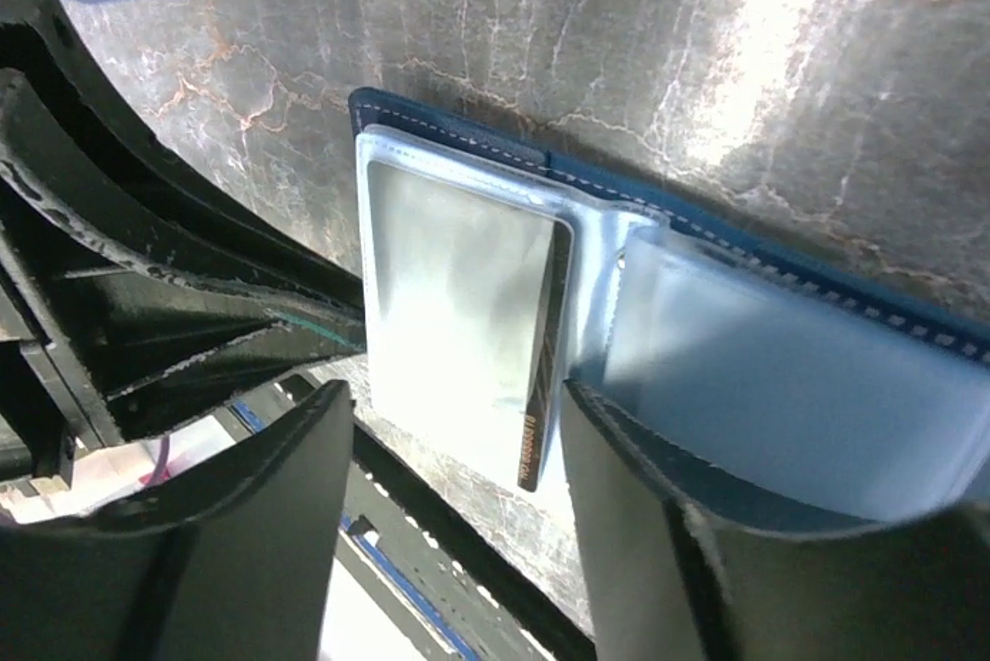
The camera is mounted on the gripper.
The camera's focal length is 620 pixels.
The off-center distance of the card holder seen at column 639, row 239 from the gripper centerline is 32 mm right.
